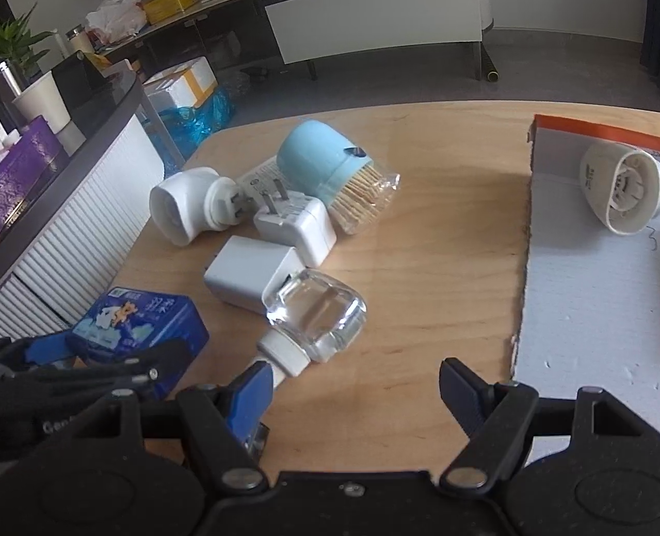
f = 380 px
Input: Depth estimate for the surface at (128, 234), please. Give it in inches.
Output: 22.3in.
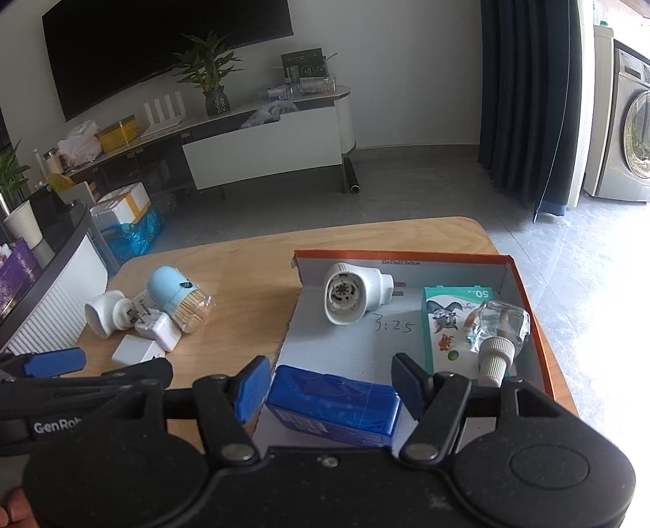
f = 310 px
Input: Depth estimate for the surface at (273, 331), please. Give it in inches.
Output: 12.2in.
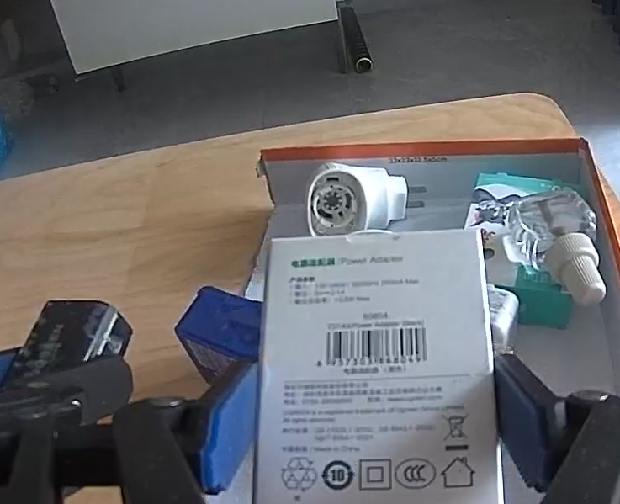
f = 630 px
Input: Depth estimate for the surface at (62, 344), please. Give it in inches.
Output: 7.6in.
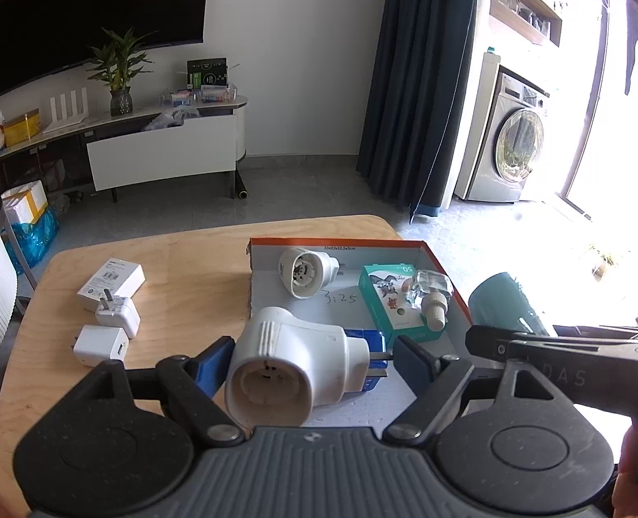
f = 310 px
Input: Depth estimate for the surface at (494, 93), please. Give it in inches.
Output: 49.0in.
